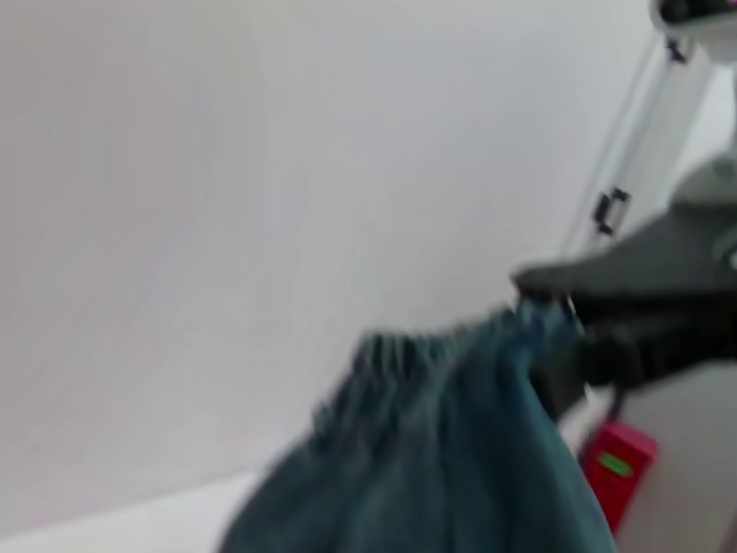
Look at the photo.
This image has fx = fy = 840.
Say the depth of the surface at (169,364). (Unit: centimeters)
It's roughly 54.4 centimeters from the lens.
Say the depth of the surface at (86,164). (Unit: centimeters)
It's roughly 41.9 centimeters from the lens.
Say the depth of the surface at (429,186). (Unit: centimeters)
It's roughly 73.0 centimeters from the lens.
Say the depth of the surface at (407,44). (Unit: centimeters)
It's roughly 60.7 centimeters from the lens.
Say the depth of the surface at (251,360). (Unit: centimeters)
It's roughly 61.9 centimeters from the lens.
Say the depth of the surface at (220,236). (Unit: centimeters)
It's roughly 52.6 centimeters from the lens.
